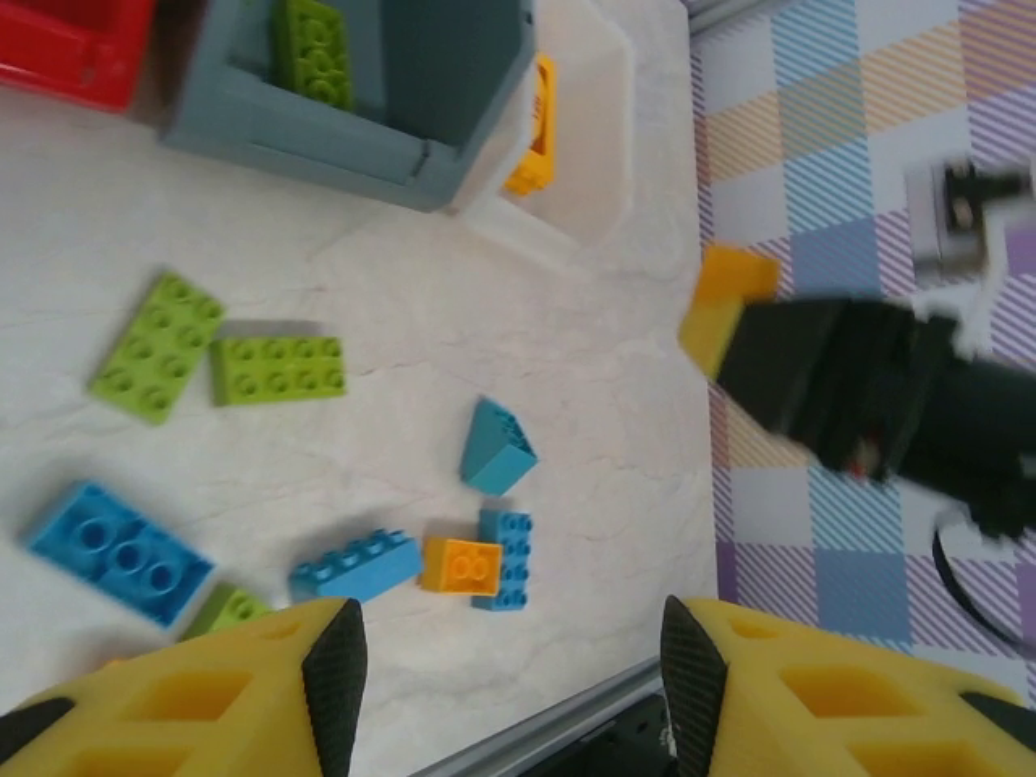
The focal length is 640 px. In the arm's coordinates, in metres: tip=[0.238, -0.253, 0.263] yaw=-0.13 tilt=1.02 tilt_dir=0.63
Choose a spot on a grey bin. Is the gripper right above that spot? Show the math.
Grey bin: at (437, 65)
Spot straight below the gripper: (56, 555)
Gap right in the picture ≈ 0.144 m
Gap up in the picture ≈ 0.264 m
Picture right, in the arm's axes = (cos(yaw), sin(yaw)) = (cos(-0.13), sin(-0.13)) = (0.992, -0.130)
Picture up, in the arm's axes = (-sin(yaw), cos(yaw)) = (0.130, 0.992)
Move = gap right · picture right + gap up · picture up = 0.144 · (0.992, -0.130) + 0.264 · (0.130, 0.992) = (0.177, 0.243) m
Target = tip + move = (0.238, -0.253) + (0.177, 0.243) = (0.415, -0.010) m
Distance to move = √(0.177² + 0.243²) = 0.301 m
Lined up (within 0.02 m)? 0.301 ≥ 0.02, so no
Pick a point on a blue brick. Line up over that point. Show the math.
Blue brick: at (91, 533)
Spot straight below the gripper: (56, 555)
Gap right in the picture ≈ 0.011 m
Gap up in the picture ≈ 0.008 m
Picture right, in the arm's axes = (cos(yaw), sin(yaw)) = (cos(-0.13), sin(-0.13)) = (0.992, -0.130)
Picture up, in the arm's axes = (-sin(yaw), cos(yaw)) = (0.130, 0.992)
Move = gap right · picture right + gap up · picture up = 0.011 · (0.992, -0.130) + 0.008 · (0.130, 0.992) = (0.012, 0.007) m
Target = tip + move = (0.238, -0.253) + (0.012, 0.007) = (0.250, -0.246) m
Distance to move = √(0.012² + 0.007²) = 0.014 m
Lined up already (within 0.02 m)? 0.014 < 0.02, so yes
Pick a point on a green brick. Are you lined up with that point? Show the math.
Green brick: at (149, 368)
Spot straight below the gripper: (56, 555)
Gap right in the picture ≈ 0.028 m
Gap up in the picture ≈ 0.077 m
Picture right, in the arm's axes = (cos(yaw), sin(yaw)) = (cos(-0.13), sin(-0.13)) = (0.992, -0.130)
Picture up, in the arm's axes = (-sin(yaw), cos(yaw)) = (0.130, 0.992)
Move = gap right · picture right + gap up · picture up = 0.028 · (0.992, -0.130) + 0.077 · (0.130, 0.992) = (0.038, 0.073) m
Target = tip + move = (0.238, -0.253) + (0.038, 0.073) = (0.276, -0.180) m
Distance to move = √(0.038² + 0.073²) = 0.082 m
Lined up (within 0.02 m)? 0.082 ≥ 0.02, so no
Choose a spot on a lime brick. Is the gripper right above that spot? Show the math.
Lime brick: at (308, 25)
Spot straight below the gripper: (56, 555)
Gap right in the picture ≈ 0.079 m
Gap up in the picture ≈ 0.266 m
Picture right, in the arm's axes = (cos(yaw), sin(yaw)) = (cos(-0.13), sin(-0.13)) = (0.992, -0.130)
Picture up, in the arm's axes = (-sin(yaw), cos(yaw)) = (0.130, 0.992)
Move = gap right · picture right + gap up · picture up = 0.079 · (0.992, -0.130) + 0.266 · (0.130, 0.992) = (0.113, 0.254) m
Target = tip + move = (0.238, -0.253) + (0.113, 0.254) = (0.351, 0.001) m
Distance to move = √(0.113² + 0.254²) = 0.278 m
Lined up (within 0.02 m)? 0.278 ≥ 0.02, so no
